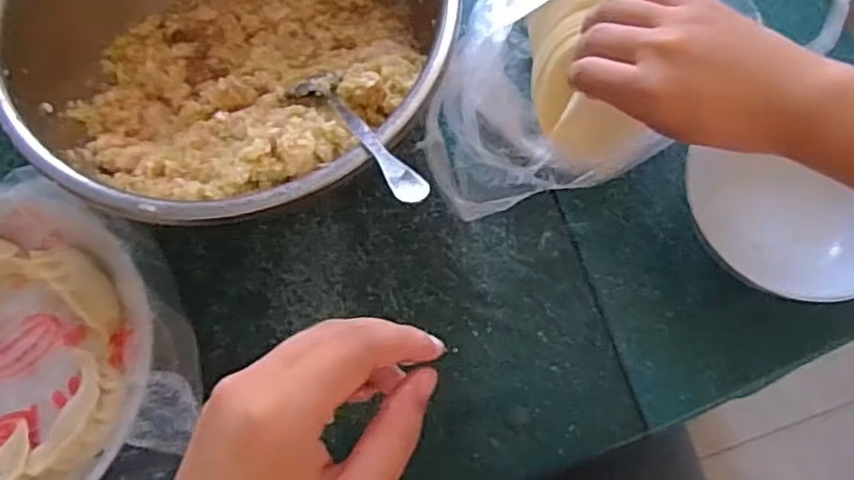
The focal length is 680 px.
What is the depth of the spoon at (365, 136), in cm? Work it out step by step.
Opposite edges: (304, 81), (427, 198)
Actual span across the view: about 8.7 cm
Span in pixels = sqrt((427 - 304)^2 + (198 - 81)^2) = 170 px
Distance = focal length * actual span / span in pixels = 680 * 8.7 / 170 = 34.8 cm
